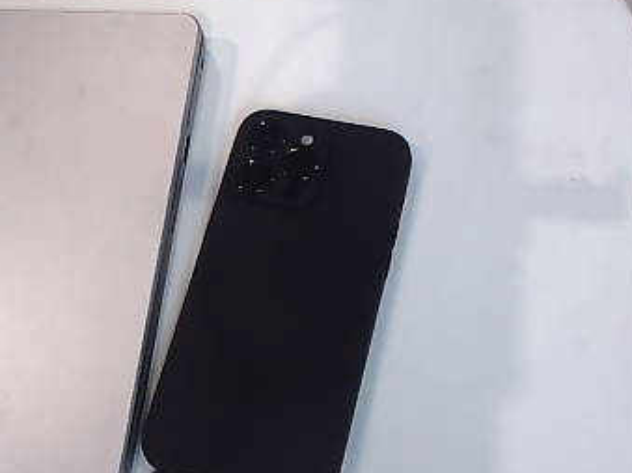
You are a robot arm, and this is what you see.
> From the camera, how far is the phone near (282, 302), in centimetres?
34.8
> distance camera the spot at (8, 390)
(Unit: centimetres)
34.9
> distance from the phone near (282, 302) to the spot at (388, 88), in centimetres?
11.6
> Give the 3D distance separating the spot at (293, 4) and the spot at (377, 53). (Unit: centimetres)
5.1
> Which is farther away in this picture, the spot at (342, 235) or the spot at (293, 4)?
spot at (293, 4)
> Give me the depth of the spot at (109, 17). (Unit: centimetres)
39.9
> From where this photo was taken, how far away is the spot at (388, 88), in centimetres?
39.3
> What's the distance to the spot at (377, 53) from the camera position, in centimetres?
39.9
